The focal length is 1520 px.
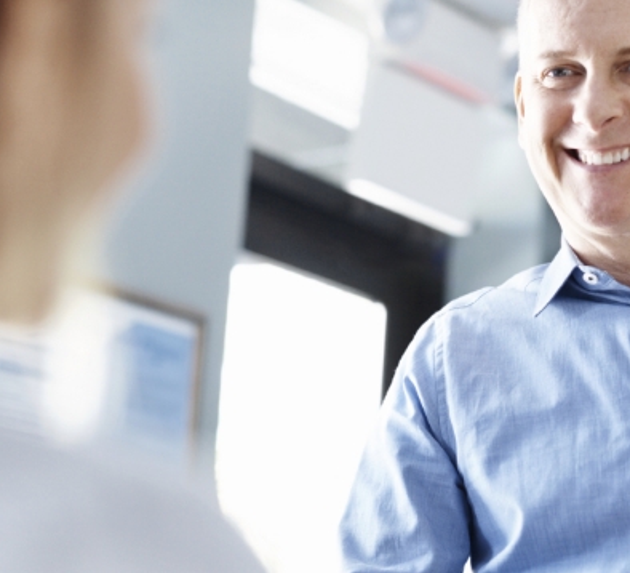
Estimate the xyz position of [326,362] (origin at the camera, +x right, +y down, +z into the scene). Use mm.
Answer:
(37, 235, 4709)

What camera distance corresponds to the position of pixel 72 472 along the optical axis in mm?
439

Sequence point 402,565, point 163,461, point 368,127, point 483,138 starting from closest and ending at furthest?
1. point 163,461
2. point 402,565
3. point 368,127
4. point 483,138

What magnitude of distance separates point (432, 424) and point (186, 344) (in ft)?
7.12

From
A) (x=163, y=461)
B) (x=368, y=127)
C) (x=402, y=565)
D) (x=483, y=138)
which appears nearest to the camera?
(x=163, y=461)

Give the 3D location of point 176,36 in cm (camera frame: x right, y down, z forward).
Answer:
(-33, -60, 367)

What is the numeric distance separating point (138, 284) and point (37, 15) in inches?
122

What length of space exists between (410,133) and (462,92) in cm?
22

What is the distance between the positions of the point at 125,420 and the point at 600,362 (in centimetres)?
209

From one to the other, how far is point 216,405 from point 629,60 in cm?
230

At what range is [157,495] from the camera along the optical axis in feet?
1.46

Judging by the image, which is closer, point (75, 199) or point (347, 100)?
point (75, 199)

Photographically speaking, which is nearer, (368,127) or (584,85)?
(584,85)

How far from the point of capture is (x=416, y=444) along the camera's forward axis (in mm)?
1485

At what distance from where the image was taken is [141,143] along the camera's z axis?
0.55 meters

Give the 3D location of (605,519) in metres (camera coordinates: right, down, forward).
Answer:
(0.27, 0.22, 1.40)

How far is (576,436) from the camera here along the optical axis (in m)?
1.44

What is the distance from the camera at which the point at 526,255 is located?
4.81 metres

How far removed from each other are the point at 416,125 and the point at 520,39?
236cm

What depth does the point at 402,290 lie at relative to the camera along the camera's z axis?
4.89m

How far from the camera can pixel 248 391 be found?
444 centimetres

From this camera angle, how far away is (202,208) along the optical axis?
3732mm

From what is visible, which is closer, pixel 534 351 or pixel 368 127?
pixel 534 351
